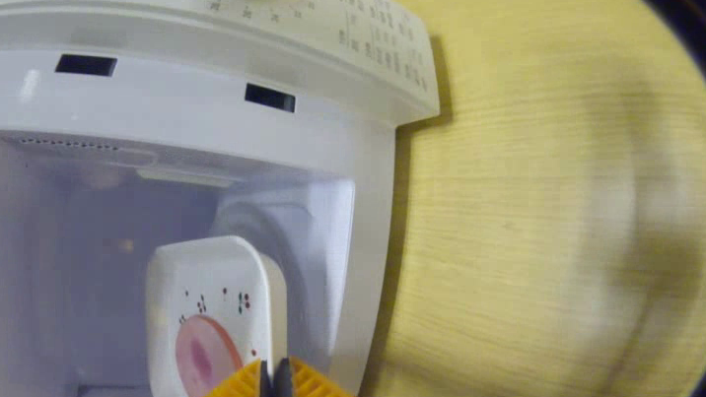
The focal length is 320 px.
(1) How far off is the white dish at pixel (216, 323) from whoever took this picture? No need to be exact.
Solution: Around 16 centimetres
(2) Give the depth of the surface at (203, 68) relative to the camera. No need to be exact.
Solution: Around 11 centimetres
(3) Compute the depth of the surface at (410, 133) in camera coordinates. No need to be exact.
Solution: Around 20 centimetres
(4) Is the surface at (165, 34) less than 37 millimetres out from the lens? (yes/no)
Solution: No
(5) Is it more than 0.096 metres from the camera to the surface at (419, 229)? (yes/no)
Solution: Yes
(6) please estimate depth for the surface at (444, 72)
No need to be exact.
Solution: Around 18 centimetres
